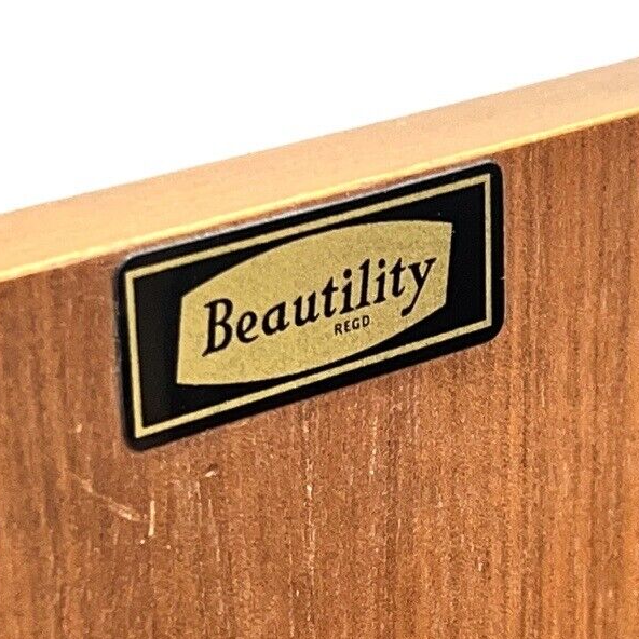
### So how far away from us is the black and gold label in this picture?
15.6 inches

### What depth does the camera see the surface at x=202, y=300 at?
15.3 inches

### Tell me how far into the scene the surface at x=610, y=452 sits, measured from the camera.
17.2 inches

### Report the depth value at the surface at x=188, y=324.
15.3 inches

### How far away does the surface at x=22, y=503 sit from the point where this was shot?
15.1 inches

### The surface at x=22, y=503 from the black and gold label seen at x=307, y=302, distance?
1.6 inches

